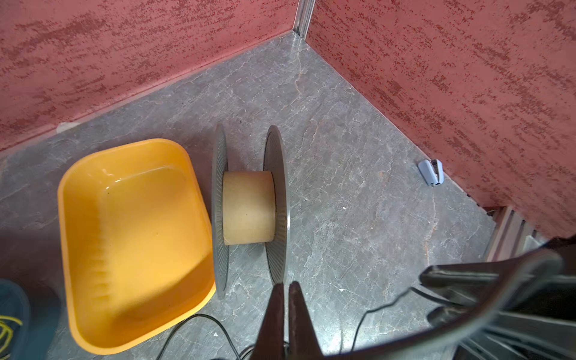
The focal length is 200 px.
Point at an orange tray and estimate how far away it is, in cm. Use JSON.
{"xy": [136, 233], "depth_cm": 32.1}
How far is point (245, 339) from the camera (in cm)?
29.8
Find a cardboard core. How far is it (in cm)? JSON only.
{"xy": [249, 198], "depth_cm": 23.4}
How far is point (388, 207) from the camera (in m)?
0.43
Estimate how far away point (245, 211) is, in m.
0.23
